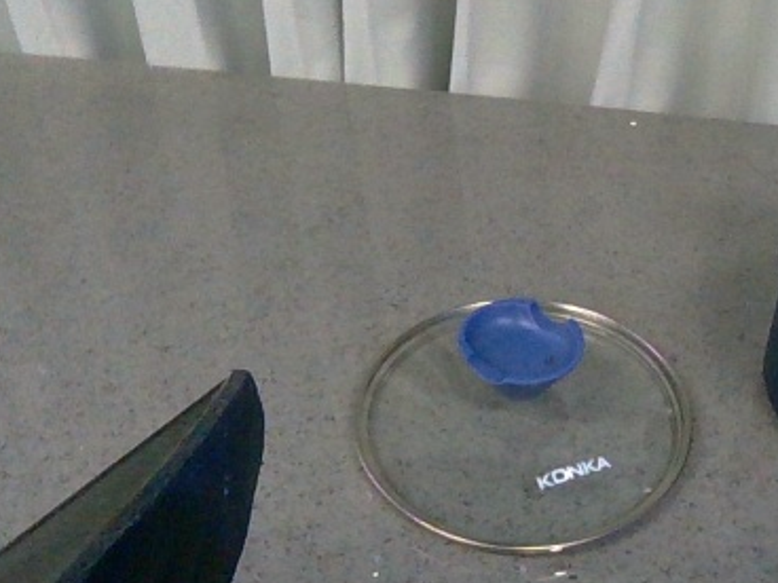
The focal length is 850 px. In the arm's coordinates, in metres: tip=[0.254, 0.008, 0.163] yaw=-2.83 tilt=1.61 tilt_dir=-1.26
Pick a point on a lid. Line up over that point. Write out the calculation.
Lid: at (523, 427)
Spot straight below the gripper: below the image
Error right in the image ≈ 0.003 m
Error up in the image ≈ 0.248 m
Image right, in the arm's axes = (cos(yaw), sin(yaw)) = (cos(-2.83), sin(-2.83)) = (-0.952, -0.307)
Image up, in the arm's axes = (-sin(yaw), cos(yaw)) = (0.307, -0.952)
Move = error right × image right + error up × image up = 0.003 × (-0.952, -0.307) + 0.248 × (0.307, -0.952) = (0.073, -0.237) m
Target = tip + move = (0.254, 0.008) + (0.073, -0.237) = (0.327, -0.229) m
Distance to move = √(0.073² + (-0.237)²) = 0.248 m
Lined up before moving (within 0.02 m)? 0.248 ≥ 0.02, so no
